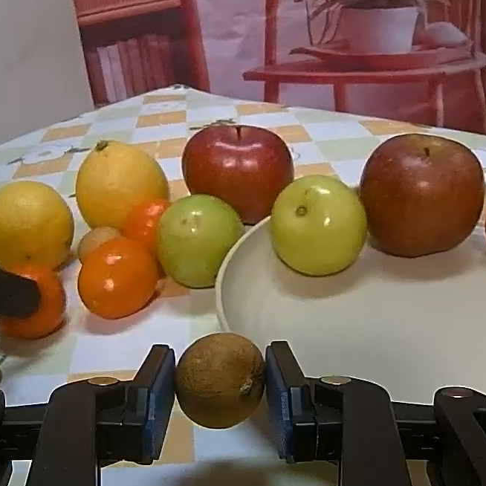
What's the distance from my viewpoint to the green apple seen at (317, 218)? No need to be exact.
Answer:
25 centimetres.
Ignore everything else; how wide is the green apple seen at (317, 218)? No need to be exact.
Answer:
5 centimetres.
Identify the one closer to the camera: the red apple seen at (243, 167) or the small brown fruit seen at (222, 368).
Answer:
The small brown fruit.
